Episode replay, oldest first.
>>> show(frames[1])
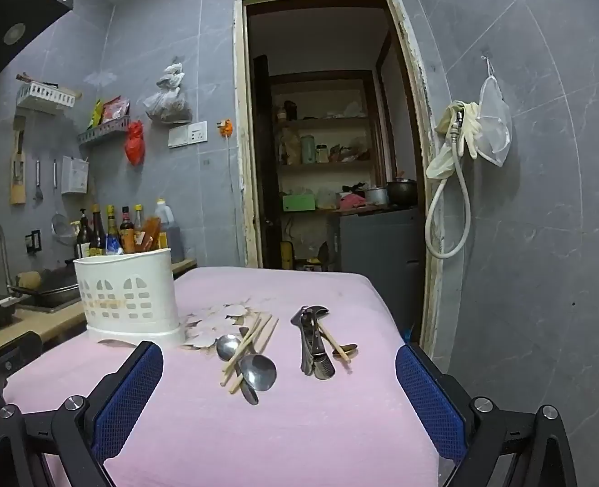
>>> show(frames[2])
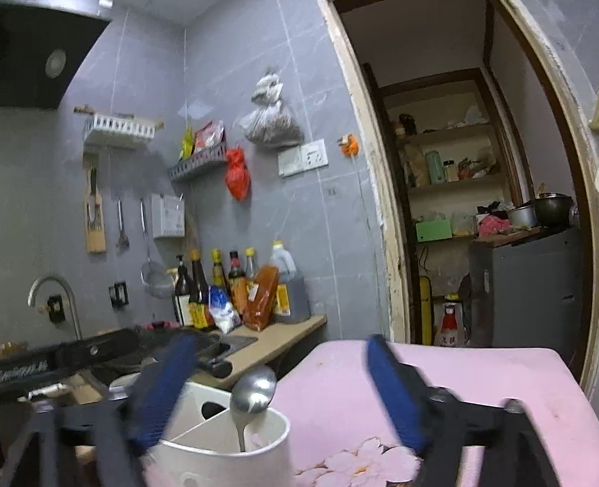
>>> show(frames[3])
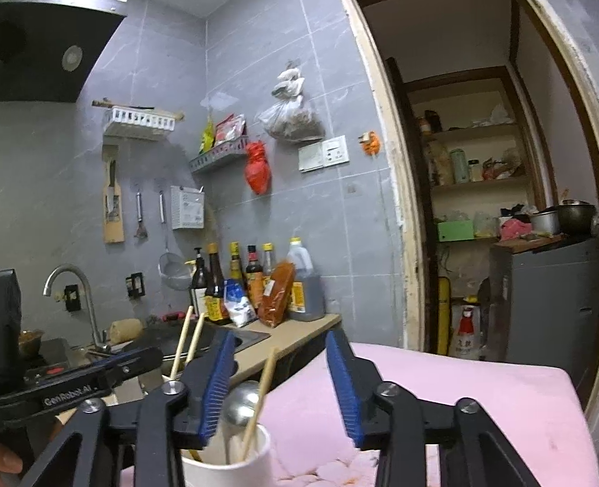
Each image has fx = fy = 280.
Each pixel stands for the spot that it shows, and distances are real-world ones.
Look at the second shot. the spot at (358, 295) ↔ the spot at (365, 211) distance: 25.0 cm.
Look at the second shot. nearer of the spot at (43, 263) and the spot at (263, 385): The spot at (263, 385).
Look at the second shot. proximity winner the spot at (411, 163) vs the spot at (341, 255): The spot at (341, 255).
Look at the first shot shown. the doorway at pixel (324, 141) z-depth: 228.0 cm.
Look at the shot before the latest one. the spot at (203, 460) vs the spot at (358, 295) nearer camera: The spot at (203, 460).
